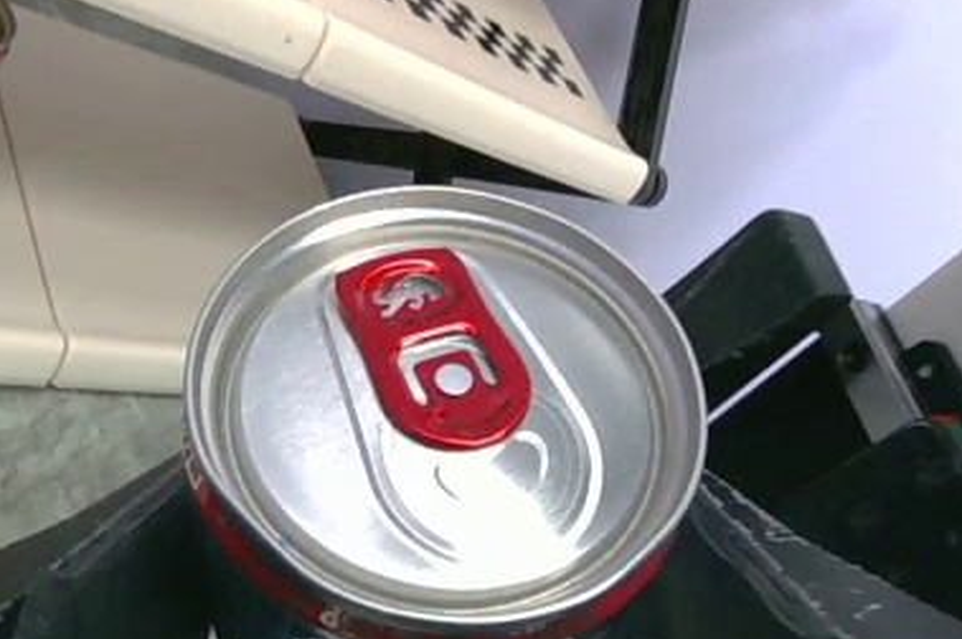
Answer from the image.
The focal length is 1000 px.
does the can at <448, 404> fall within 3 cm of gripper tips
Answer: no
